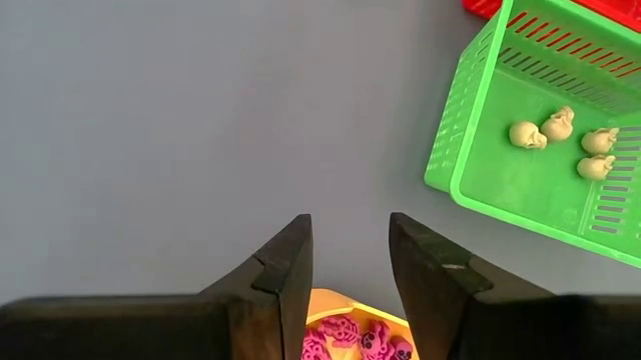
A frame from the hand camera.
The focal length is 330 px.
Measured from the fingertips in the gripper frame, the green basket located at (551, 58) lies 0.13 m to the right, 0.06 m up and 0.11 m forward.
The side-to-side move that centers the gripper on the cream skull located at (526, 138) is 0.12 m to the right.
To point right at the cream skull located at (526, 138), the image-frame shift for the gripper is up.
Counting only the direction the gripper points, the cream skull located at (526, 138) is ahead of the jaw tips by 0.10 m.
